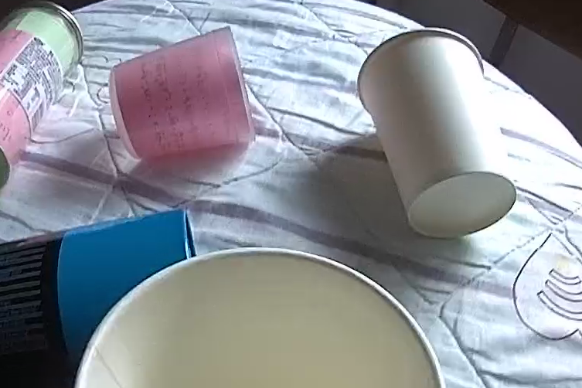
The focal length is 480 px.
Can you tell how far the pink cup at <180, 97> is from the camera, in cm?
22 cm.
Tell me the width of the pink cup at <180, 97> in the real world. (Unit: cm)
6 cm.
